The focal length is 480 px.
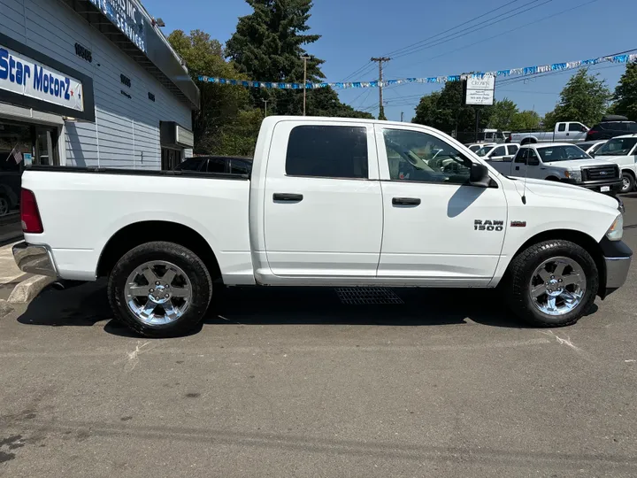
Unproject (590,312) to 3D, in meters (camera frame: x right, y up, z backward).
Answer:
(3.00, -0.81, -5.34)

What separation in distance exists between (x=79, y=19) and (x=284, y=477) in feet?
35.8

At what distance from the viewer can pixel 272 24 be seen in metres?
56.4

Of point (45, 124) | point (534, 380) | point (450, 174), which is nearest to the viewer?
point (534, 380)

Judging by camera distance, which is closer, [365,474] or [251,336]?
[365,474]

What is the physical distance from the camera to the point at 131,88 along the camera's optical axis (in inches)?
561

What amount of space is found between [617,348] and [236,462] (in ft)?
11.7

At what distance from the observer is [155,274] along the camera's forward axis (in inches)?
175

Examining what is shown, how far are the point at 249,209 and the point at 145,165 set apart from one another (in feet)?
43.3

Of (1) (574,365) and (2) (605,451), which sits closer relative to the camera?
(2) (605,451)

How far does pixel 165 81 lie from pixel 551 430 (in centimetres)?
1797

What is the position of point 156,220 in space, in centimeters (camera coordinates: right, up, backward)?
(-147, 16, -438)

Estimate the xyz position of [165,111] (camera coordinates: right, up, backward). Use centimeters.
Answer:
(-611, 506, -1927)

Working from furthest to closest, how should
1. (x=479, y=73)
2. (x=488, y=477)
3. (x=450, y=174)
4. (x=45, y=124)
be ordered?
(x=479, y=73) → (x=45, y=124) → (x=450, y=174) → (x=488, y=477)

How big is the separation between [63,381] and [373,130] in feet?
11.0

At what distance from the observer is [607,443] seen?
2930 millimetres

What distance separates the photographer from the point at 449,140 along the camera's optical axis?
15.0 ft

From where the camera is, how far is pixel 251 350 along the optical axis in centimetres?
430

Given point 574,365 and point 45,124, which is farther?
point 45,124

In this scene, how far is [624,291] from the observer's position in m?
6.08

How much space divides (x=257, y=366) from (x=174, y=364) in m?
0.69

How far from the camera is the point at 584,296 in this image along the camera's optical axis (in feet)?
15.5

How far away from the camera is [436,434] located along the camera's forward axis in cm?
304
